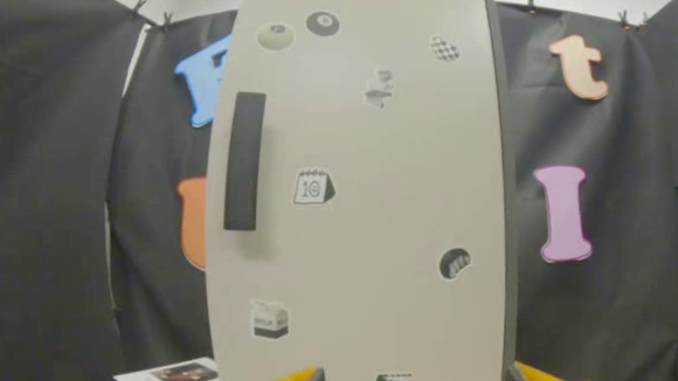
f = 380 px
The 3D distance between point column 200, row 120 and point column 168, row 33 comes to 518 millimeters.
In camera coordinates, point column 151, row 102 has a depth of 1162 millimeters.
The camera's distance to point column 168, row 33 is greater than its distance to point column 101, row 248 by 210 millimeters.
